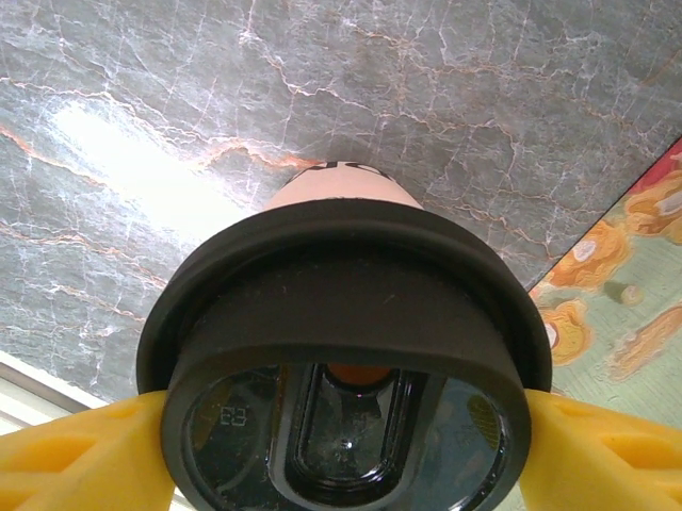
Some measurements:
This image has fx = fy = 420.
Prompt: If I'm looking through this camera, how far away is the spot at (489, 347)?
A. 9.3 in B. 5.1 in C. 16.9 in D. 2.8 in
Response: D. 2.8 in

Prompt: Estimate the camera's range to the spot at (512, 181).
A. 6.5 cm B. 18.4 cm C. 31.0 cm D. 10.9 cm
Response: B. 18.4 cm

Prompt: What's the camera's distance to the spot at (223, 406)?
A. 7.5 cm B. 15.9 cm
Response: A. 7.5 cm

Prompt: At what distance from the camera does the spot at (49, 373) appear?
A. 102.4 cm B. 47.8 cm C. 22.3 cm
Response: C. 22.3 cm

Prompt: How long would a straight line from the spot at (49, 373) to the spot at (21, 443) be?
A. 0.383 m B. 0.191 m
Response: B. 0.191 m

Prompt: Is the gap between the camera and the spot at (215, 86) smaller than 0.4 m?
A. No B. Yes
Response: B. Yes

